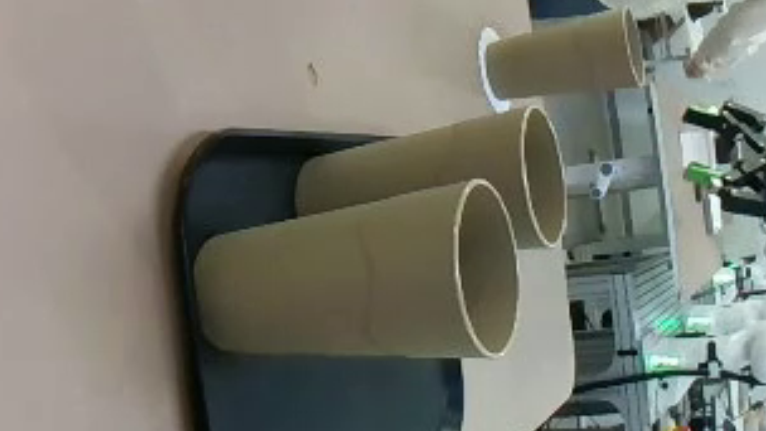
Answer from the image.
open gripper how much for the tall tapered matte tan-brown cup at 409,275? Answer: 7 centimetres
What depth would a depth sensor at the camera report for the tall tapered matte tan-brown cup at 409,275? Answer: 41 centimetres
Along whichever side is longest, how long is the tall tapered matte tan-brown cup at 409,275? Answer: 17 centimetres
